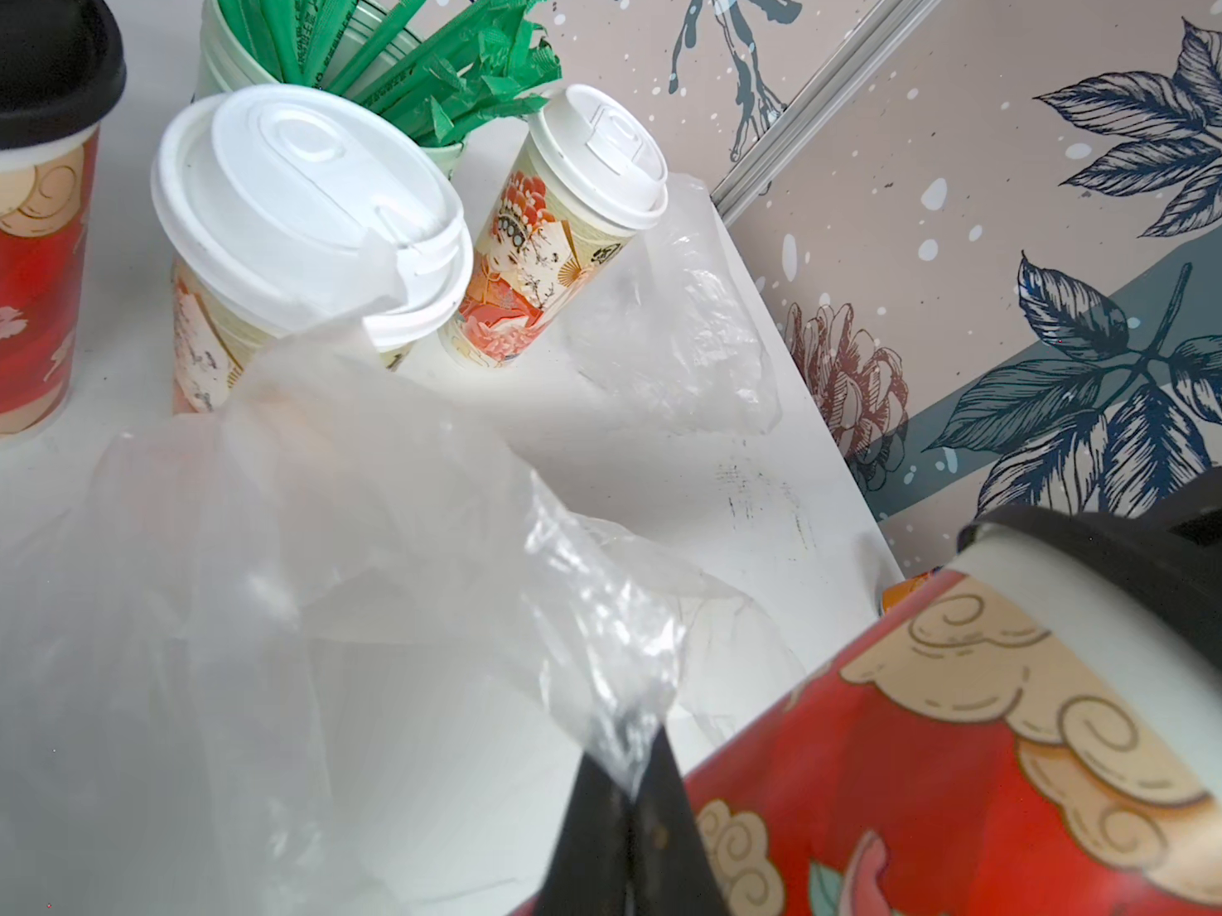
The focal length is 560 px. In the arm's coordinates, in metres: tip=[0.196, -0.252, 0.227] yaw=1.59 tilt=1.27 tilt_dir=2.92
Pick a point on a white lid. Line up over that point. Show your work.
White lid: pixel (594, 144)
Where the gripper would land: (292, 844)
Error right in the picture ≈ 0.005 m
Error up in the picture ≈ 0.257 m
Picture right, in the arm's axes = (cos(yaw), sin(yaw)) = (cos(1.59), sin(1.59)) = (-0.019, 1.000)
Picture up, in the arm's axes = (-sin(yaw), cos(yaw)) = (-1.000, -0.019)
Move = error right * picture right + error up * picture up = 0.005 * (-0.019, 1.000) + 0.257 * (-1.000, -0.019) = (-0.257, 0.000) m
Target = tip + move = (0.196, -0.252) + (-0.257, 0.000) = (-0.061, -0.252) m
Distance to move = sqrt((-0.257)^2 + 0.000^2) = 0.257 m
Already lined up (within 0.02 m)? 0.257 >= 0.02, so no
